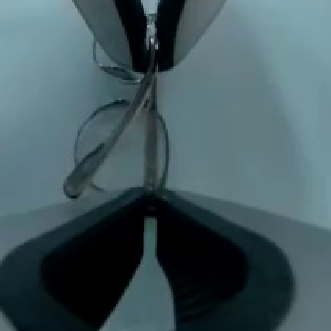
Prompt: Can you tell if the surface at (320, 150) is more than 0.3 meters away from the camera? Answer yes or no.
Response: no

